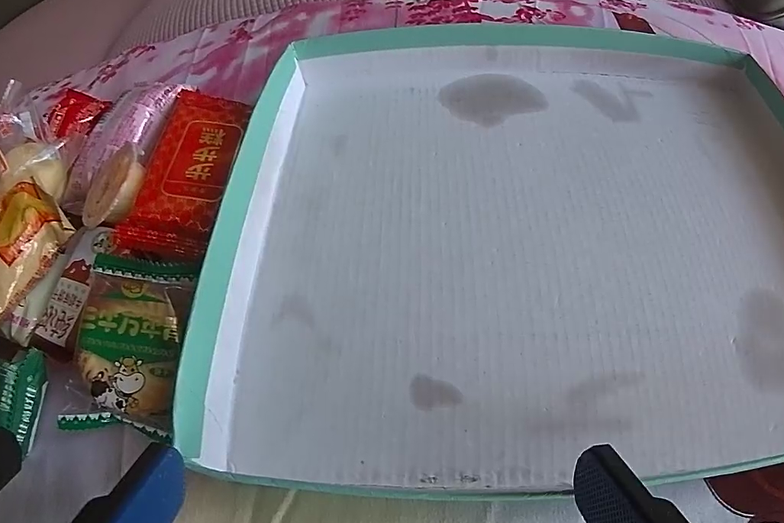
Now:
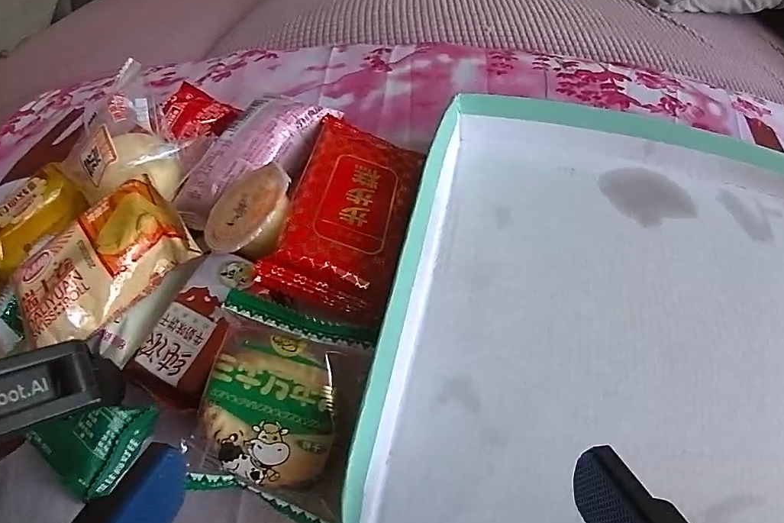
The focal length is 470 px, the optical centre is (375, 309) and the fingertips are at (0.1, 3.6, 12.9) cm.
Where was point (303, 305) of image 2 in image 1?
[156, 255]
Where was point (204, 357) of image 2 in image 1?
[80, 316]
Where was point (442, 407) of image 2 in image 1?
[280, 325]
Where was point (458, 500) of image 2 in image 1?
[299, 406]
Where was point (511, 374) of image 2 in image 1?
[342, 285]
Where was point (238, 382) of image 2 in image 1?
[100, 327]
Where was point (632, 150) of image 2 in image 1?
[475, 59]
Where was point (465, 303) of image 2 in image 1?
[301, 229]
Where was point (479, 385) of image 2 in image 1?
[312, 300]
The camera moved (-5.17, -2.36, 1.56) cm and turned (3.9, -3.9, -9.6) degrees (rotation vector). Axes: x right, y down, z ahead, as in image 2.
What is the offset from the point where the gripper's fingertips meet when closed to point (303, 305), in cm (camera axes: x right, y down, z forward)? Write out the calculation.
Match in image 1: (156, 255)
Lens distortion: too large to triangulate
Estimated depth ≈ 18.5 cm
Right of the camera = (x − centre x) × depth ÷ focal length = (303 − 375) × 18.5 ÷ 470 = -2.8 cm
Down from the camera = (y − centre y) × depth ÷ focal length = (305 − 309) × 18.5 ÷ 470 = -0.2 cm
From the fingertips = (right, down, depth) − fingertips = (-2.8, -0.2, 18.5) − (0.1, 3.6, 12.9) = (-2.9, -3.8, 5.6) cm
Between the fingers? no
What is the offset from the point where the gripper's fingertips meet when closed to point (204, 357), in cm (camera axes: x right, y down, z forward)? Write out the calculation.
Match in image 1: (80, 316)
Lens distortion: too large to triangulate
Estimated depth ≈ 17.4 cm
Right of the camera ≈ -6.7 cm
Down from the camera ≈ 1.9 cm
From the fingertips = (right, down, depth) − fingertips = (-6.7, 1.9, 17.4) − (0.1, 3.6, 12.9) = (-6.8, -1.7, 4.5) cm
Between the fingers? no
